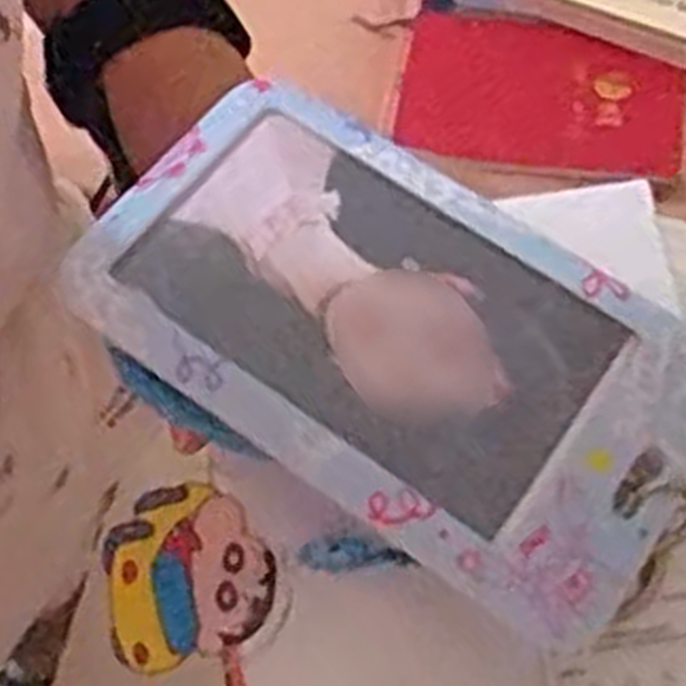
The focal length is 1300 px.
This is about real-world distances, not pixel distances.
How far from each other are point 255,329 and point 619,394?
0.064 m

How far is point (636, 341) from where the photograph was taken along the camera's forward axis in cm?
24.0

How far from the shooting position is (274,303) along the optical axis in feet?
0.765

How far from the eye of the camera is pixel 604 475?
8.95 inches

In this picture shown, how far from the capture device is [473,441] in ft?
0.745

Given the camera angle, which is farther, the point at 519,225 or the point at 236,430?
the point at 519,225

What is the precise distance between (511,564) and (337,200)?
0.246 ft

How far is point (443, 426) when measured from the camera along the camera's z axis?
0.746 ft

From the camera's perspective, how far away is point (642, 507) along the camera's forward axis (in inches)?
8.87

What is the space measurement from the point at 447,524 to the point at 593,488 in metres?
0.027

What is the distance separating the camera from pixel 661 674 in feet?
0.760

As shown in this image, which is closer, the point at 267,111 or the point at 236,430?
the point at 236,430

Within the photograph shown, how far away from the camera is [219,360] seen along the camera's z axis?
223mm

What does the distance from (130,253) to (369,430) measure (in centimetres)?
5.3

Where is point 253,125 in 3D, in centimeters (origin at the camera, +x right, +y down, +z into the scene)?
(-1.7, -4.2, 25.2)

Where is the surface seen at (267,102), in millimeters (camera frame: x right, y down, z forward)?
(-15, -47, 254)

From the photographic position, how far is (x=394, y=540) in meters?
0.216

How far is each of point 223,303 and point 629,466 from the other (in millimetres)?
75

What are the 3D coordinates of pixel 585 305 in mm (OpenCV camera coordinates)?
(44, -7, 243)

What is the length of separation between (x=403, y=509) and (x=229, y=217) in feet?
0.212
